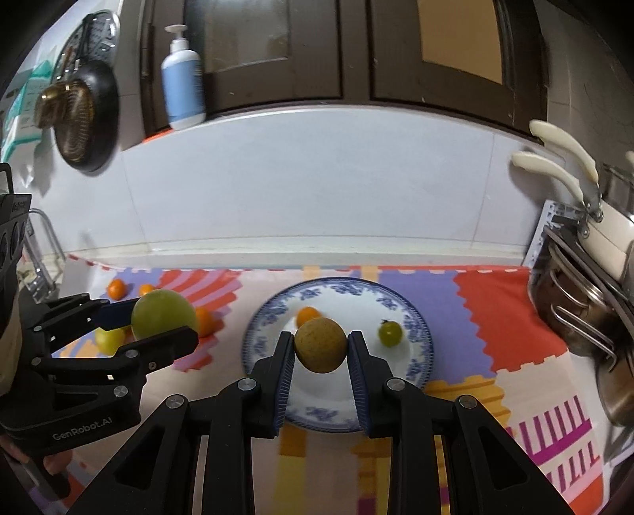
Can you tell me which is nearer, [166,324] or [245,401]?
[245,401]

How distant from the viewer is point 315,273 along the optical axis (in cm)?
36.5

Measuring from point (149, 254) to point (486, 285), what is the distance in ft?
1.97

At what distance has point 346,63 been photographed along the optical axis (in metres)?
0.26

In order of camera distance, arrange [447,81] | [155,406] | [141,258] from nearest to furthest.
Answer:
1. [155,406]
2. [447,81]
3. [141,258]

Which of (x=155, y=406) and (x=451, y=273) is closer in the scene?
(x=155, y=406)

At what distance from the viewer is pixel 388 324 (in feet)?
0.87

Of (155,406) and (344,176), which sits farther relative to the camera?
(344,176)

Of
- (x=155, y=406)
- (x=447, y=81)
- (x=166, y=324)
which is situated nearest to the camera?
(x=166, y=324)

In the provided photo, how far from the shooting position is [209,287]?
36.4cm

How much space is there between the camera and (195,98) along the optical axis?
251 millimetres

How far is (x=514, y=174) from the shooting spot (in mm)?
265

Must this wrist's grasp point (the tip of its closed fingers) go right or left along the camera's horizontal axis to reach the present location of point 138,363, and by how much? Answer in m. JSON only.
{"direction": "left", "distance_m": 0.085}

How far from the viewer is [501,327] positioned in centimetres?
27.0

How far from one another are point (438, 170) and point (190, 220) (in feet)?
1.26

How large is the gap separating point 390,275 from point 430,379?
166mm

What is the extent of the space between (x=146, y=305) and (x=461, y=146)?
0.38 meters

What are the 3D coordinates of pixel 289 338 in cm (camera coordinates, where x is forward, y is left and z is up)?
(10.3, 1.4, -2.9)

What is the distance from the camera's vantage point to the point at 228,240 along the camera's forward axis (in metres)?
0.37

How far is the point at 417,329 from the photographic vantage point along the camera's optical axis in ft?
0.89

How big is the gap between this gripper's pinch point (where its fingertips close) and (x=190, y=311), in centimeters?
8.3

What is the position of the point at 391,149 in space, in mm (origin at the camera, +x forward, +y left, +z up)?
(274, -91, 158)

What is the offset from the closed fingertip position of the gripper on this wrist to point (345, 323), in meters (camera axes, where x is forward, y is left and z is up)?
(0.168, -0.029, -0.027)

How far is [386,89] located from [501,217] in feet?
0.88

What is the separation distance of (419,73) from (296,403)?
454 mm

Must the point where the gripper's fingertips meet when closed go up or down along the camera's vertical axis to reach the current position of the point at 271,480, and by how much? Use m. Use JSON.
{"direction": "down", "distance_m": 0.143}

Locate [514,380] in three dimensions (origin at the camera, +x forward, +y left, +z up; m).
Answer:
(0.204, -0.235, -0.130)
